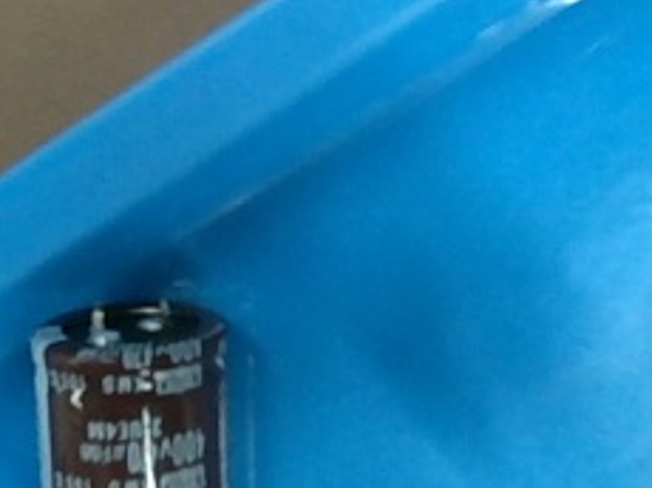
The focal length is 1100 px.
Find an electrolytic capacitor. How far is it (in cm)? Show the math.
Location: (131, 472)
Endpoints: (44, 475), (225, 469)
Size in the image = √((225 − 44)² + (475 − 469)²) = 181 px
Physical size ≈ 2.7 cm
Depth = focal length × physical size ÷ size in the image = 1100 × 2.7 ÷ 181 = 16.4 cm
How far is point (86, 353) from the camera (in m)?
0.161
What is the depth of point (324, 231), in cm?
18.1
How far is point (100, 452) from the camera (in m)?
0.162
